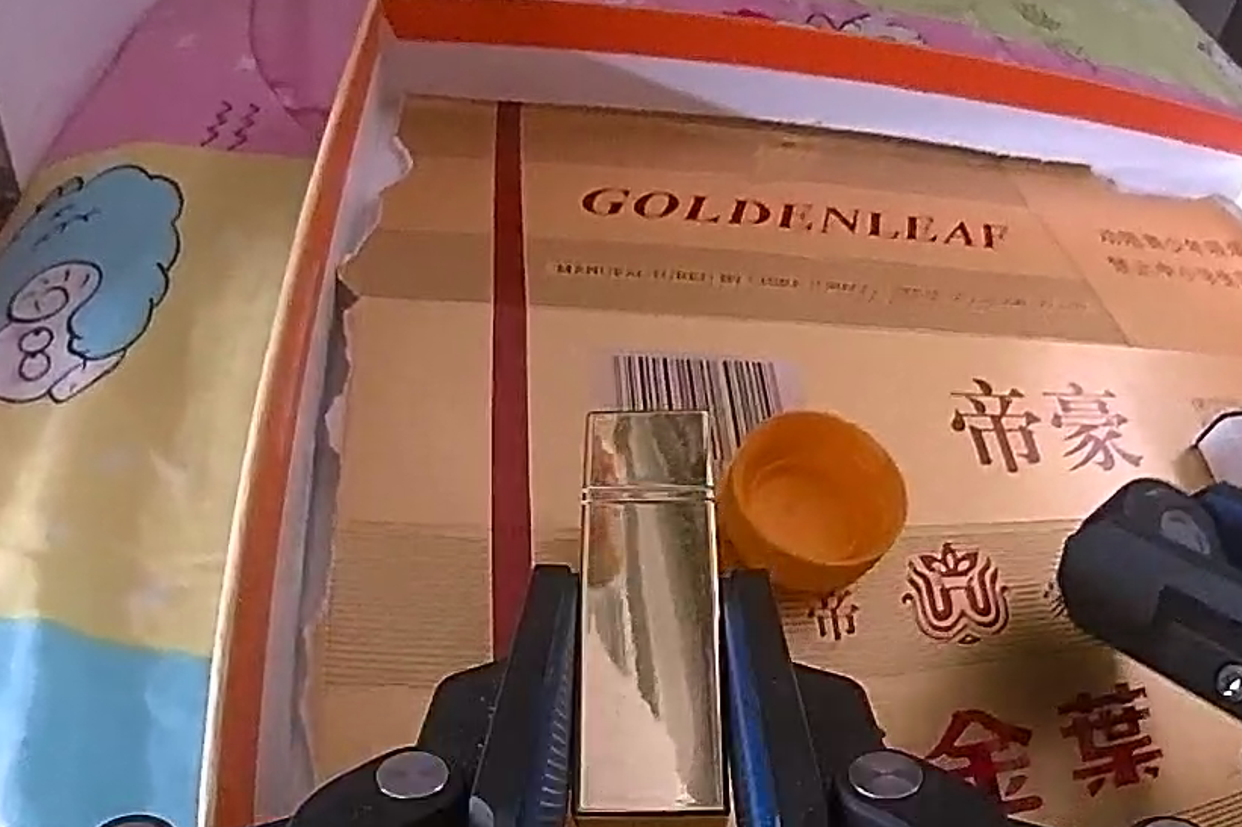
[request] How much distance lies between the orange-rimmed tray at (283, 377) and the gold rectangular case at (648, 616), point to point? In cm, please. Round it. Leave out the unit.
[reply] 7
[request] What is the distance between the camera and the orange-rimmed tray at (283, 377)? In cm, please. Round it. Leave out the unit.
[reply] 14
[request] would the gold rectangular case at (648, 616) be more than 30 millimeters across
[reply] No.
